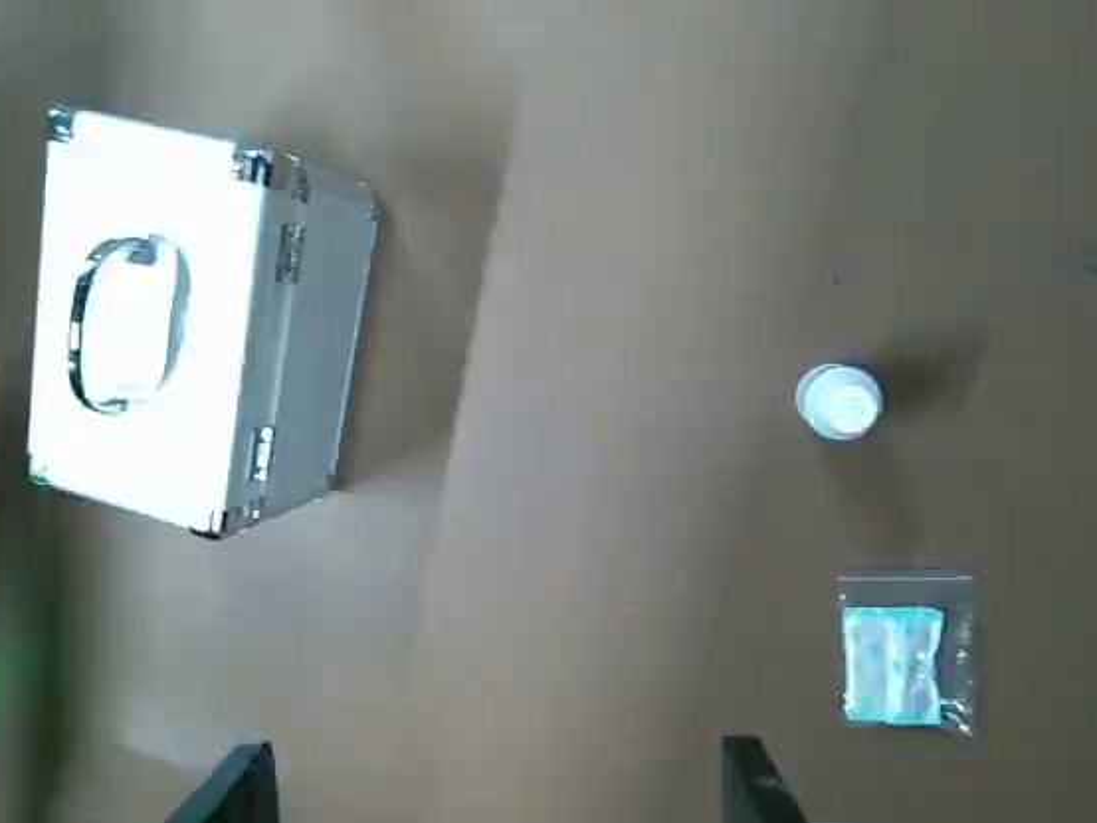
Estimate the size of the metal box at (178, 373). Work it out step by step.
Actual size ≈ 24.2 cm
Endpoints: (155, 517), (218, 139)
Size in pixels = sqrt((218 - 155)^2 + (517 - 139)^2) = 383 px
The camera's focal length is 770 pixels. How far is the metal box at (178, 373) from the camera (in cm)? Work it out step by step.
Depth = focal length * actual size / size in pixels = 770 * 24.2 / 383 = 48.7 cm
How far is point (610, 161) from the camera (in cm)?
54.5
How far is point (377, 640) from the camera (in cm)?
66.3
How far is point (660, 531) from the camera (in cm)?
58.6
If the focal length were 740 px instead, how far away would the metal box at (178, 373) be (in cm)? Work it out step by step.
Depth = focal length * actual size / size in pixels = 740 * 24.2 / 383 = 46.8 cm
